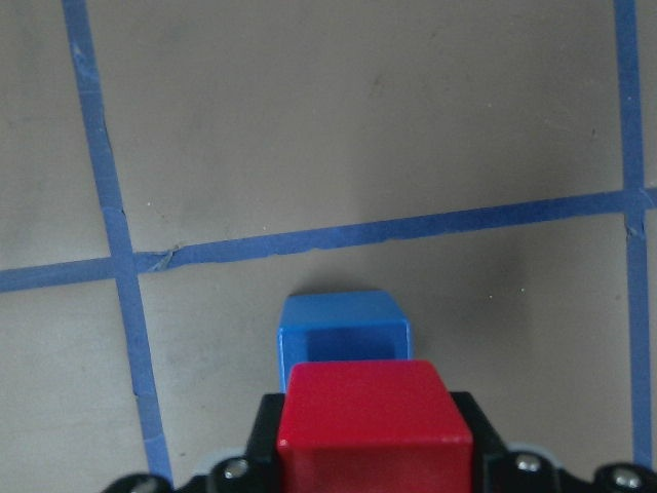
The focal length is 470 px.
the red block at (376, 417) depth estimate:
12.5 centimeters
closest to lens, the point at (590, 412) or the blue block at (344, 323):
the blue block at (344, 323)
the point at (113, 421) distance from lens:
22.7 centimeters
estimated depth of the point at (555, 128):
21.6 centimeters
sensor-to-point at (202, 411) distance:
22.7 centimeters
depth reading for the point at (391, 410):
12.8 centimeters
